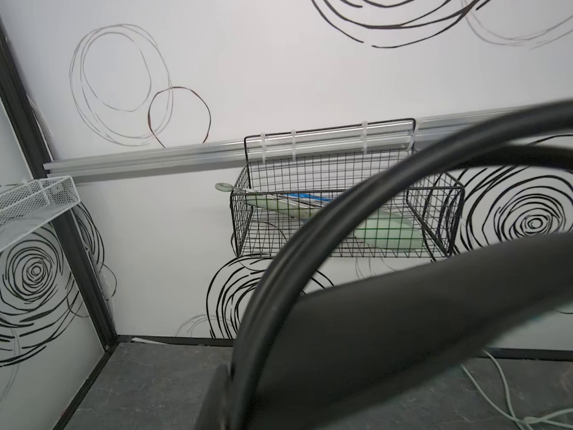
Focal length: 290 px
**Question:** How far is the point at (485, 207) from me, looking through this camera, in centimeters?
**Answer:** 55.8 centimeters

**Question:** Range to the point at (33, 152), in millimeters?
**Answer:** 489 millimeters

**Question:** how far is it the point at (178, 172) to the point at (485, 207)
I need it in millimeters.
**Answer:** 555 millimeters

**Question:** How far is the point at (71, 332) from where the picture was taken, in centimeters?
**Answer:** 58.7 centimeters

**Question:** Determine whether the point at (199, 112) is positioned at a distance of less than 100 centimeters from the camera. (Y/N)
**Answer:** Y

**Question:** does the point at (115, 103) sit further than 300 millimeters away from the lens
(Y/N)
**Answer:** Y

